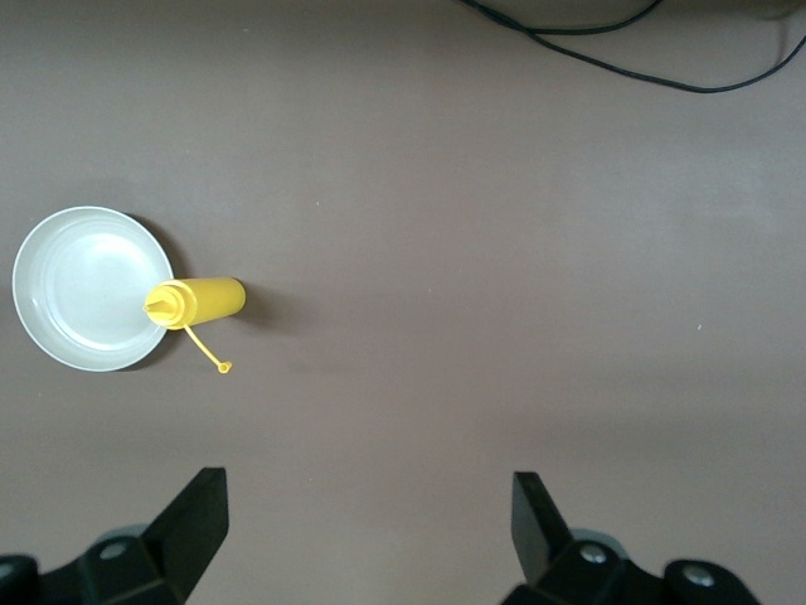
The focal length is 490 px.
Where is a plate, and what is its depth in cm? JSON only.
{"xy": [88, 265], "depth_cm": 59.3}
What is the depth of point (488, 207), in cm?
57.8
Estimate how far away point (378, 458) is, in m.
0.61
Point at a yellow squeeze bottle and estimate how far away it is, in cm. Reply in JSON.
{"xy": [180, 303], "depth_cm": 44.8}
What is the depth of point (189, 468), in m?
0.62
